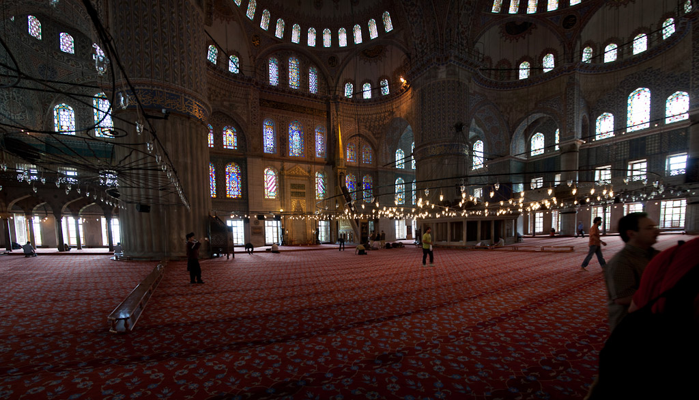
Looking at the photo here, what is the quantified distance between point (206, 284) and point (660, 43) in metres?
19.7

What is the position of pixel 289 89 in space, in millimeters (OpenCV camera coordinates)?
(-3531, -6538, 16656)

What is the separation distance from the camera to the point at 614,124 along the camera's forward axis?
13.9 m

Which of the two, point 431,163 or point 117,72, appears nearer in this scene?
point 117,72

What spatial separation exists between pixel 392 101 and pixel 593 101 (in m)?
10.5

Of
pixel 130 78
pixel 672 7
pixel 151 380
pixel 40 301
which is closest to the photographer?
pixel 151 380

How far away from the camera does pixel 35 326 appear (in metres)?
2.88

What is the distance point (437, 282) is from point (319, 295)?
2008 mm

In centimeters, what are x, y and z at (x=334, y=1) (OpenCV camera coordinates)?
(-89, -1203, 1706)

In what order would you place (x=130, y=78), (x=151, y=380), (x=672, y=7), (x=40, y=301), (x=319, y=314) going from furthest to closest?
(x=672, y=7) > (x=130, y=78) > (x=40, y=301) > (x=319, y=314) > (x=151, y=380)

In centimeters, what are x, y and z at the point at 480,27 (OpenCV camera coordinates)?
(667, -882, 1438)

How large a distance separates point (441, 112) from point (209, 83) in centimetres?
1166

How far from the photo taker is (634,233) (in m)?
1.45

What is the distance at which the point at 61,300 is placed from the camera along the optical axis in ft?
12.7

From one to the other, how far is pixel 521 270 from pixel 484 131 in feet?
46.2

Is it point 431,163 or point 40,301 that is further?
point 431,163

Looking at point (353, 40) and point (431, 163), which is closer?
point (431, 163)

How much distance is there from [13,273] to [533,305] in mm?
10042

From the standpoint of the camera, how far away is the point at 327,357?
2.15 m

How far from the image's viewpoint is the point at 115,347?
238cm

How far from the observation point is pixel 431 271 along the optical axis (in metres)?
5.88

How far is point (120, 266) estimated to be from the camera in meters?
7.11

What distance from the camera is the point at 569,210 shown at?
1552 cm
